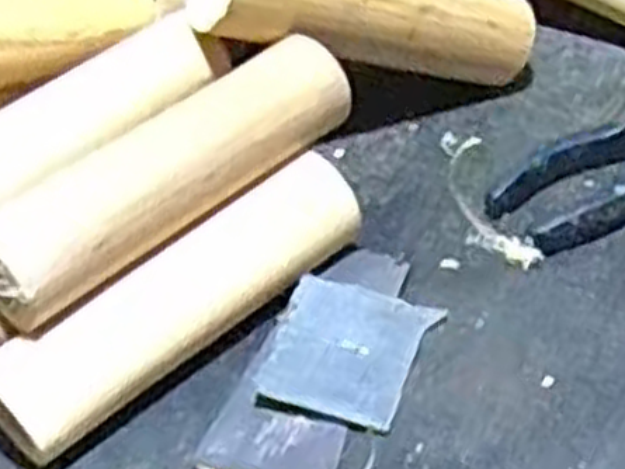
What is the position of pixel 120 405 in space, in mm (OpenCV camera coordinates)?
(-80, 72, 468)

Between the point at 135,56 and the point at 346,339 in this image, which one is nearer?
the point at 346,339

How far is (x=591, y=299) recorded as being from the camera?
491 mm

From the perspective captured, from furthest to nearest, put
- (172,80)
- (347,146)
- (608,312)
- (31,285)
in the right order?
1. (347,146)
2. (172,80)
3. (608,312)
4. (31,285)

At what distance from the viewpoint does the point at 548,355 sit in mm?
469

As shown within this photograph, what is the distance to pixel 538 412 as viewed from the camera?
44.7 cm

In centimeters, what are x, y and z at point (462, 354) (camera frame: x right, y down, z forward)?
(6.5, 5.2, 47.7)

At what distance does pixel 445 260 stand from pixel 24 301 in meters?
0.20

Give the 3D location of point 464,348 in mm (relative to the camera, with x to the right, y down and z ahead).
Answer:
(66, 50, 480)

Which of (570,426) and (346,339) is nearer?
(570,426)

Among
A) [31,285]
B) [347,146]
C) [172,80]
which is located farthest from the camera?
[347,146]

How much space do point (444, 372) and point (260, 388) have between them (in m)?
0.08

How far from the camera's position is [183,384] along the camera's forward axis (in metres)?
0.49

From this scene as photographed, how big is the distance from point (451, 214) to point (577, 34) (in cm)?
17.1

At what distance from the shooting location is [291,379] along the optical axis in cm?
47.2

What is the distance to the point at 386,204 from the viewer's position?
22.03 inches

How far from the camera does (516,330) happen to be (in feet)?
1.59

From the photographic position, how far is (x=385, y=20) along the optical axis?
549mm

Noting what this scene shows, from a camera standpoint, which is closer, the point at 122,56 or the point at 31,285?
the point at 31,285

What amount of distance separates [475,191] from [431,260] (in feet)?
0.18

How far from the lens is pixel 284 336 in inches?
19.35

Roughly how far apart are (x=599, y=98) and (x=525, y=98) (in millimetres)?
40

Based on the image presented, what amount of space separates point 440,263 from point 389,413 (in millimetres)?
93
